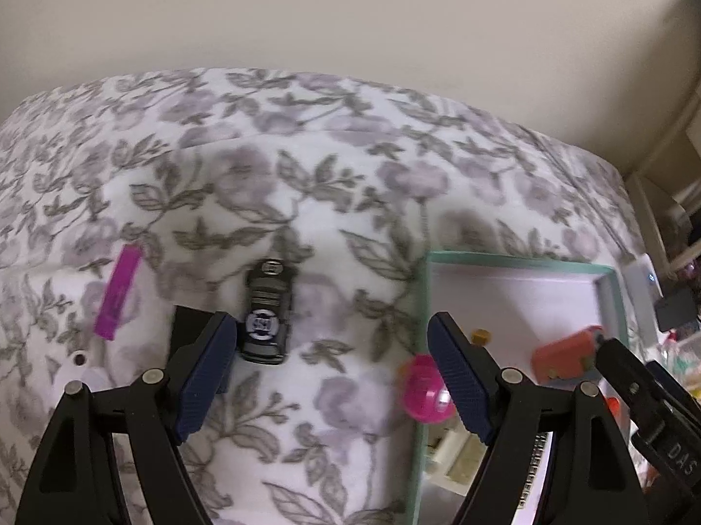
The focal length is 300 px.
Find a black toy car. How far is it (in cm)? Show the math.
Location: (264, 327)
Endpoints: (247, 308), (289, 313)
Apparent size = √((289 - 247)² + (313 - 308)²) = 42 px
True size ≈ 2.6 cm
Distance = focal length × true size / apparent size = 300 × 2.6 / 42 = 18.6 cm
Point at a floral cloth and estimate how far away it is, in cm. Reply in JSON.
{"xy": [218, 169], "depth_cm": 25.5}
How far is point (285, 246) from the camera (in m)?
0.223
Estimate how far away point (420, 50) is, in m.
0.305
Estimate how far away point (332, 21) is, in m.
0.293
